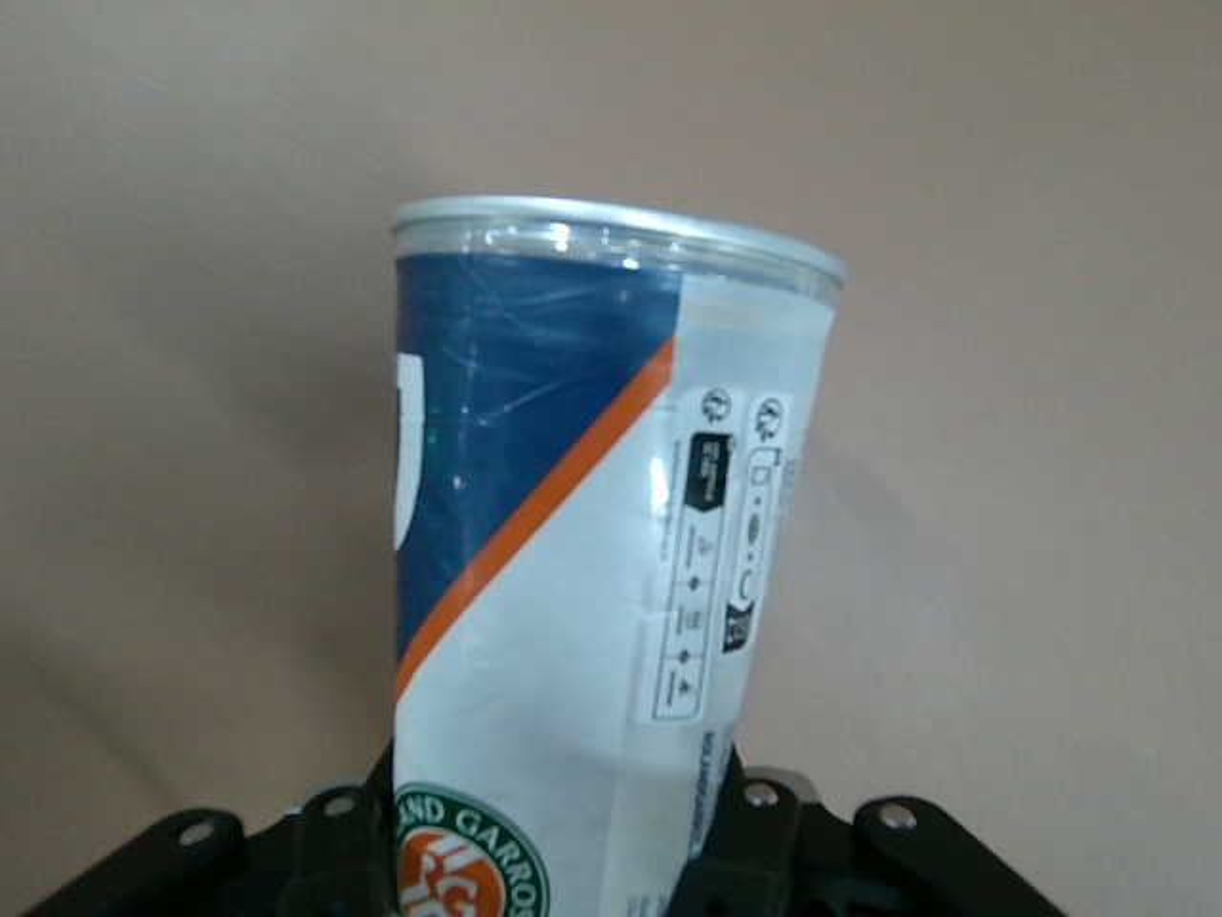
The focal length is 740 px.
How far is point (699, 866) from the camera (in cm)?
9.1
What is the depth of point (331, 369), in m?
0.221
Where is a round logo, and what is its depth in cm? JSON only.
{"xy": [468, 864], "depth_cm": 9.7}
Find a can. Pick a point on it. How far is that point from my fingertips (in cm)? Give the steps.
Where the fingertips would meet: pixel (567, 730), depth: about 16.4 cm
Can: pixel (608, 373), depth: about 8.5 cm
Forward = object depth - fingertip depth = 8.5 - 16.4 = -7.9 cm
Right of the fingertips: about 1.0 cm
Down from the fingertips: about -7.0 cm
Distance = sqrt(forward^2 + right^2 + down^2) = sqrt((-7.9)^2 + 1.0^2 + (-7.0)^2) = 10.6 cm
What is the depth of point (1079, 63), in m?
0.220
